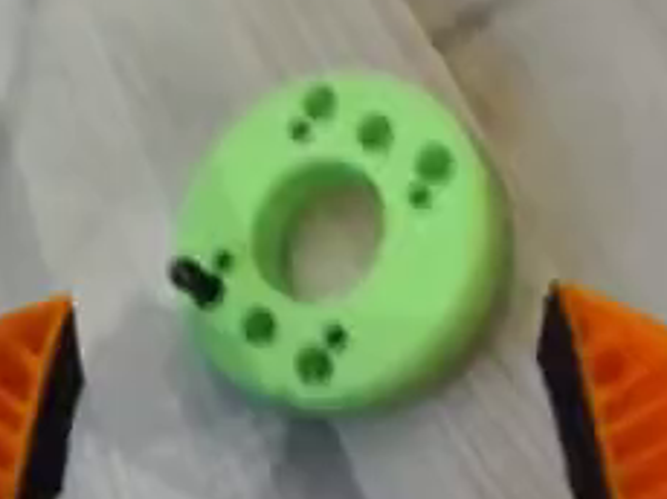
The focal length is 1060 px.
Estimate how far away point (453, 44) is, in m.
0.290
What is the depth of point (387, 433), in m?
0.268
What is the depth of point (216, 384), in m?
0.295
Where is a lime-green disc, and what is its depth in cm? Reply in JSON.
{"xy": [332, 352], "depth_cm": 26.0}
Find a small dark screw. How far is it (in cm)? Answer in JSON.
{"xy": [189, 277], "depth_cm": 27.3}
